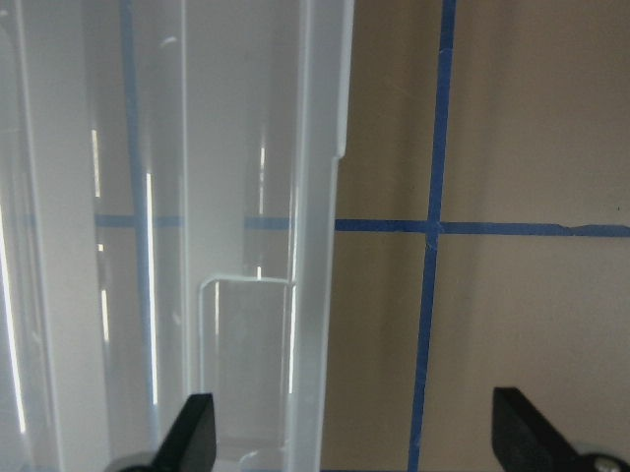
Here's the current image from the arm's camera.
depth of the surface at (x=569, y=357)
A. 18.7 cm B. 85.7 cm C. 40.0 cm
C

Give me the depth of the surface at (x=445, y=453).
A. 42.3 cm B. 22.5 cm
A

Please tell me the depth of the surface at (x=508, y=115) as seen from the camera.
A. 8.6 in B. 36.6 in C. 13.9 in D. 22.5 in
C

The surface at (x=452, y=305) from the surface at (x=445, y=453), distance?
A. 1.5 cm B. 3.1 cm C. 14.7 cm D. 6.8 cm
C

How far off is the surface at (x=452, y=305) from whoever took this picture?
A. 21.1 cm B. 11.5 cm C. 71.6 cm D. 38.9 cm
D

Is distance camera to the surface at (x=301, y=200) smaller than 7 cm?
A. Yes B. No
B

